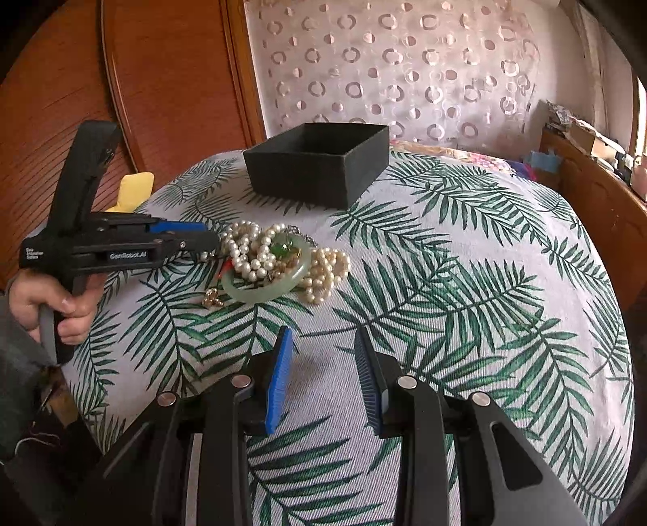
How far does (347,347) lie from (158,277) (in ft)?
0.610

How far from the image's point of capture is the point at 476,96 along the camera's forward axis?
49.31 inches

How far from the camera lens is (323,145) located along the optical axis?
312 mm

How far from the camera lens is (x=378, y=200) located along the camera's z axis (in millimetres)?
238

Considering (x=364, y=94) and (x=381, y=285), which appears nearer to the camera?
(x=381, y=285)

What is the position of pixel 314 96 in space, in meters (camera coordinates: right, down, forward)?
(-0.065, -1.505, 1.743)

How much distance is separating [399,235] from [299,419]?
154 millimetres

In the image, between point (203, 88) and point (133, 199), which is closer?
point (133, 199)

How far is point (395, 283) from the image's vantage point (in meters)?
0.164

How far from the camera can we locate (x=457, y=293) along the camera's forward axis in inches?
5.88

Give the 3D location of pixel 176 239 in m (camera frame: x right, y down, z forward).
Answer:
(-0.113, -0.026, 0.168)

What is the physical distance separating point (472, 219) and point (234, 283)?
0.721 ft

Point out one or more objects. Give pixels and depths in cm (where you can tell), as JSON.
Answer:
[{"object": "pale green jade bangle", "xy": [263, 293]}, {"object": "open black box", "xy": [320, 162], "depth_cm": 20.6}]

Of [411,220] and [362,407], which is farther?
[411,220]

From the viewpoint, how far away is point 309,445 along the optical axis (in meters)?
0.100

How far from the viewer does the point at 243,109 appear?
112.2 centimetres

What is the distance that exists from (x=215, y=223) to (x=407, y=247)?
19.5cm

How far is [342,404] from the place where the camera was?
11.3cm
